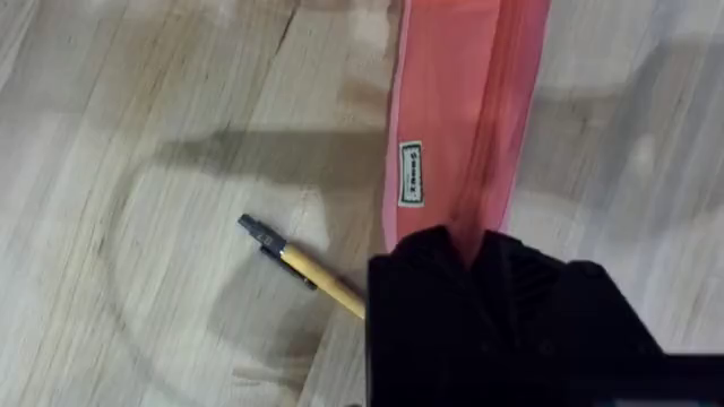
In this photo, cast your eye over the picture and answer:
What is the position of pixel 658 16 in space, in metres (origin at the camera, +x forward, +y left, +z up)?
(0.292, -0.213, 0.136)

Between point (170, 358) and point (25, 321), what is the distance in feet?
0.28

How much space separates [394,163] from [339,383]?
146 millimetres

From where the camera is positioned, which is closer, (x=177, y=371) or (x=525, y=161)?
(x=177, y=371)

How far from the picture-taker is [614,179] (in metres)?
0.29

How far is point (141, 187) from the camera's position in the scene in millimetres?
251

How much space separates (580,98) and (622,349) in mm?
236

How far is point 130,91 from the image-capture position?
0.25m

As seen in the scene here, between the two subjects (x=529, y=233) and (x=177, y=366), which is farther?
(x=529, y=233)

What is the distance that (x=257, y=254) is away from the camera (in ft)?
0.85

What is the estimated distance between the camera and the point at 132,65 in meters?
0.25

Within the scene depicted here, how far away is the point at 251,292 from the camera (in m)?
0.26

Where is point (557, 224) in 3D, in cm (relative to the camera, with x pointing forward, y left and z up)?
(28.5, -13.7, -1.2)

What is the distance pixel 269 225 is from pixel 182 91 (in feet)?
0.32

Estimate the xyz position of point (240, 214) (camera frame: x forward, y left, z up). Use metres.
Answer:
(0.258, 0.074, -0.004)

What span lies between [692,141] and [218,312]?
350mm

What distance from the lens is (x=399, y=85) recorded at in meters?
0.25

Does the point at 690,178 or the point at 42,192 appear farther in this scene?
the point at 690,178

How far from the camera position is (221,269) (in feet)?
0.84

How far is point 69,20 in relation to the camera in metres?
0.24

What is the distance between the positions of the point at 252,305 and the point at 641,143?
0.953 ft
